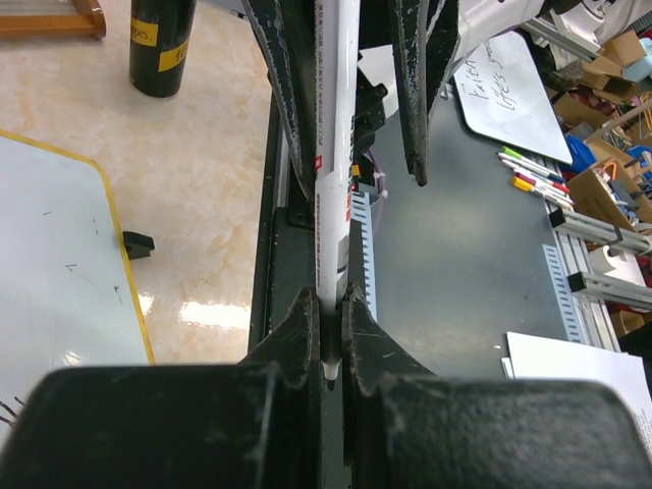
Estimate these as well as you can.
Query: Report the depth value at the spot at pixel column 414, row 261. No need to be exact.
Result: About 53 centimetres.
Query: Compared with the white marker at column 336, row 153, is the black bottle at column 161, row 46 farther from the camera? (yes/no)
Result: Yes.
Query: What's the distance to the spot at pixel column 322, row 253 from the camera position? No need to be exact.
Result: About 12 centimetres.
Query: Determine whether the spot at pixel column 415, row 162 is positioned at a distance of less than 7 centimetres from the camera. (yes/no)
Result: No.
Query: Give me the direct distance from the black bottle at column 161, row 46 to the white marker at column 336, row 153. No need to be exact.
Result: About 38 centimetres.
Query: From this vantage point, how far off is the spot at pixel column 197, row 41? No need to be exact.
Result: About 54 centimetres.
